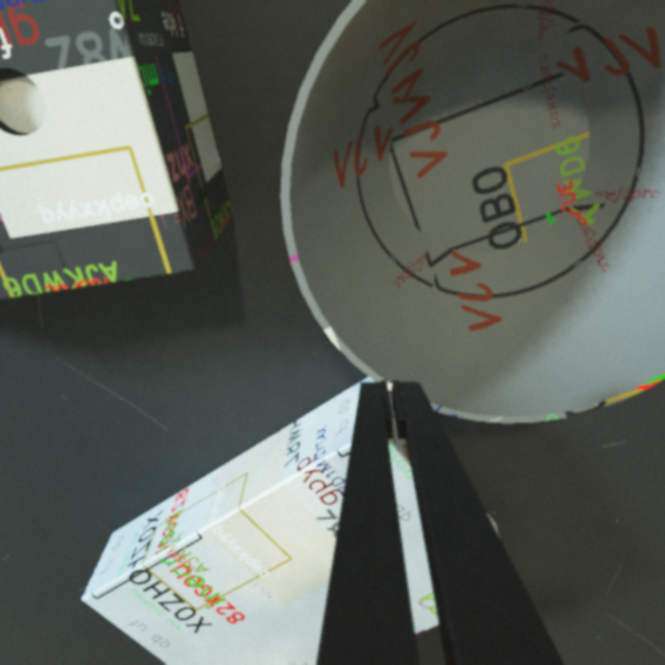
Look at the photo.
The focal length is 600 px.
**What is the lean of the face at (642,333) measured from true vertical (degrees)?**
13

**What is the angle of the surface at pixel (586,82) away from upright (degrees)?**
38

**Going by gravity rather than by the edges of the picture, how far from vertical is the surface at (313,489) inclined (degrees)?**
90

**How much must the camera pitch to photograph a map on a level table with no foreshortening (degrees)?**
26

